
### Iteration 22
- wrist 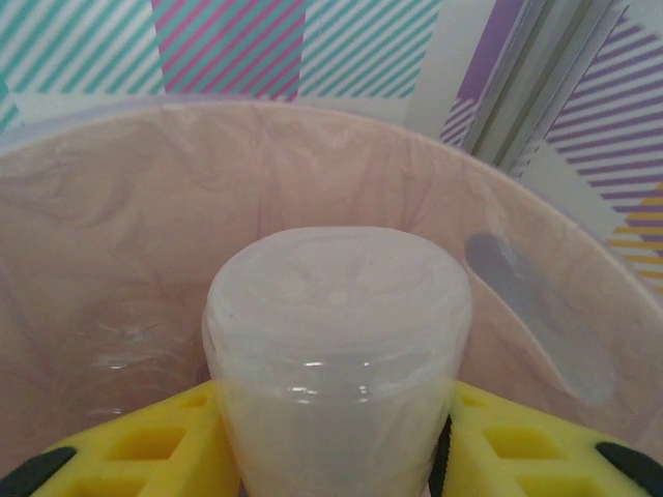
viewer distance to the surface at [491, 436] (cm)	6.7
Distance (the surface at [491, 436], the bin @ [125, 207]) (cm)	17.1
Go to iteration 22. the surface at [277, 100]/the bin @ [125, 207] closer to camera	bin @ [125, 207]

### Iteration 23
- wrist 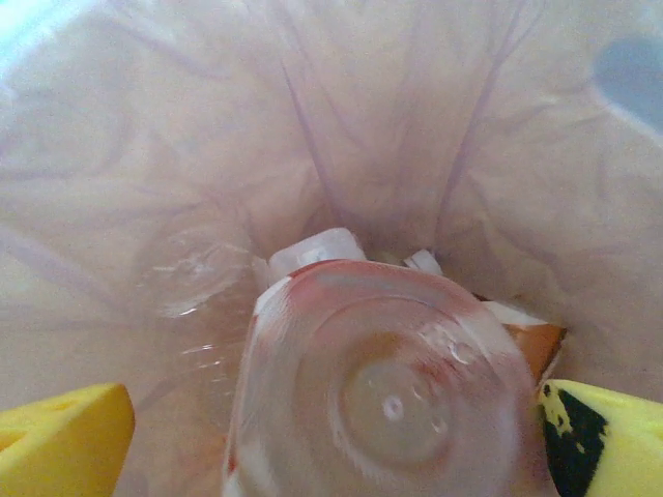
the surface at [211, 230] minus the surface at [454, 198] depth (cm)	-4.1
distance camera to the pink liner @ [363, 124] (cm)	18.5

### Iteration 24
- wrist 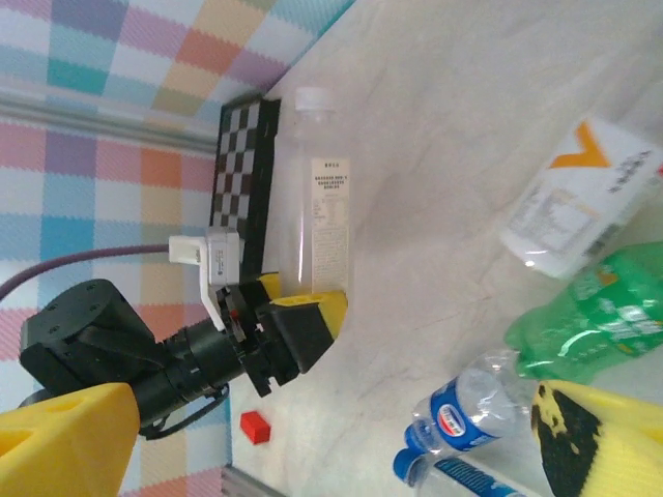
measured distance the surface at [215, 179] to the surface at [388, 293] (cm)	50.8
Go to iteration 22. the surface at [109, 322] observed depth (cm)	19.5

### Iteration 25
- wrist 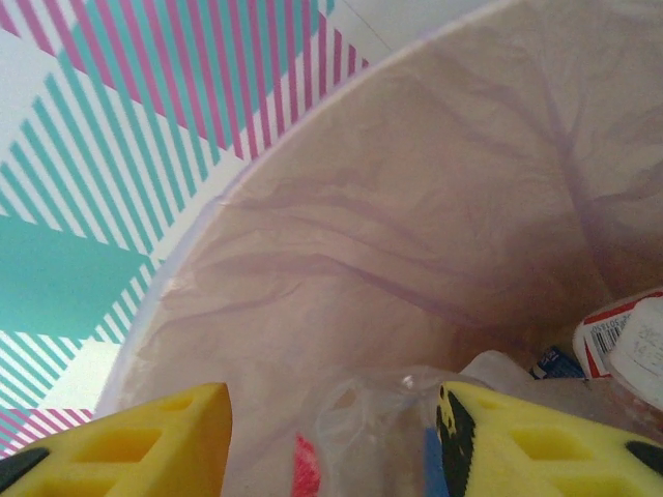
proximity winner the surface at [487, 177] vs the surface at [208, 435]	surface at [208, 435]
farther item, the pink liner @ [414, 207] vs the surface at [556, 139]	pink liner @ [414, 207]
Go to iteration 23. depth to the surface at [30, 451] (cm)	6.4
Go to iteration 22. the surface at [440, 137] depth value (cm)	34.5
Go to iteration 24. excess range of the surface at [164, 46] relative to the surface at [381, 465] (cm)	17.4
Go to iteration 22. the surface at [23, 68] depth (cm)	23.3
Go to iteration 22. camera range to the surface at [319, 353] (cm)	6.4
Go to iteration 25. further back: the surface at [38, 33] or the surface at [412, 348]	surface at [412, 348]
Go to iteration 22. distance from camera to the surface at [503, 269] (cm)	19.3
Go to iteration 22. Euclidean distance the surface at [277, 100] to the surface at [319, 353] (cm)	25.3
